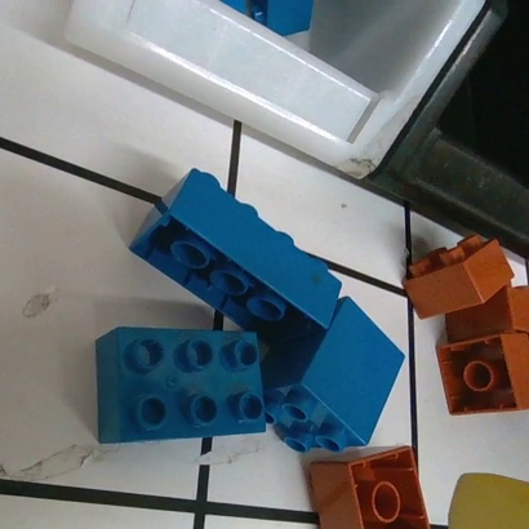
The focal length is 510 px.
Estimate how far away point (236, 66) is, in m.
0.165
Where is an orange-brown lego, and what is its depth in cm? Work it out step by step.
Pixel: (368, 502)
Opposite edges: (321, 517), (421, 494)
Apparent size = √((421 - 321)² + (517 - 494)²) = 103 px
True size ≈ 3.6 cm
Depth = focal length · true size / apparent size = 510 · 3.6 / 103 = 17.8 cm
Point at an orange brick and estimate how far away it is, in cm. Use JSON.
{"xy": [515, 310], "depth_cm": 21.7}
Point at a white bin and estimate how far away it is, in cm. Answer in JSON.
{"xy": [337, 99], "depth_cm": 17.8}
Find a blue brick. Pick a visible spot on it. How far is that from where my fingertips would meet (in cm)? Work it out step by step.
Where the fingertips would meet: pixel (197, 498), depth ≈ 9.4 cm
Blue brick: pixel (170, 383), depth ≈ 14.4 cm
Forward = object depth - fingertip depth = 14.4 - 9.4 = 5.0 cm
Right of the fingertips ≈ -0.7 cm
Down from the fingertips ≈ -1.4 cm
Distance = √(forward² + right² + down²) = √(5.0² + (-0.7)² + (-1.4)²) = 5.2 cm
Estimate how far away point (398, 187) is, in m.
0.204
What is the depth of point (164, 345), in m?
0.144
